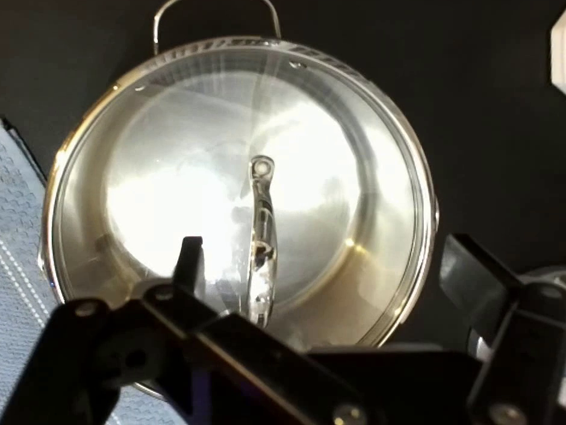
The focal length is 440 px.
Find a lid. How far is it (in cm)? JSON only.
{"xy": [233, 100], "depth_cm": 38.2}
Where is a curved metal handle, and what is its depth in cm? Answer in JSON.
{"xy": [156, 22], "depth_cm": 35.7}
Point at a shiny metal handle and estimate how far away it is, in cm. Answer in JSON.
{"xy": [263, 252], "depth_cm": 23.8}
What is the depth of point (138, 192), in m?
0.391
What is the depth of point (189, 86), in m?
0.374
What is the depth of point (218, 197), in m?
0.401
